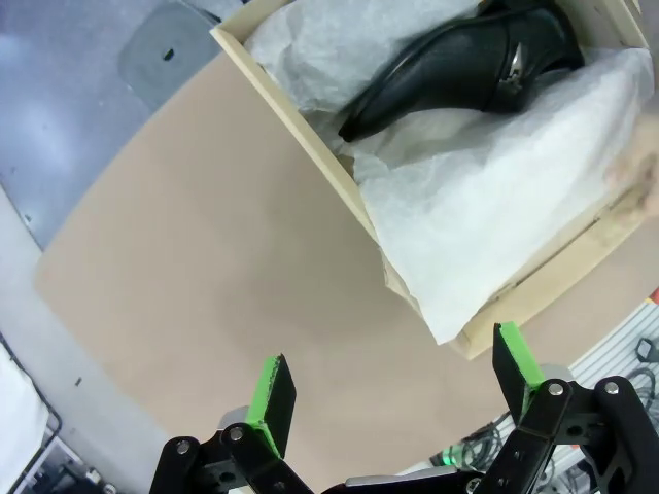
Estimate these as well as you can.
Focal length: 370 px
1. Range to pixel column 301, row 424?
Depth: 48.4 centimeters.
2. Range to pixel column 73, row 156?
Depth: 125.5 centimeters.
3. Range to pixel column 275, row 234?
Depth: 40.4 centimeters.
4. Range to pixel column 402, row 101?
Depth: 28.4 centimeters.
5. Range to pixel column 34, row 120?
Depth: 120.3 centimeters.
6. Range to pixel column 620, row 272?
Depth: 41.8 centimeters.
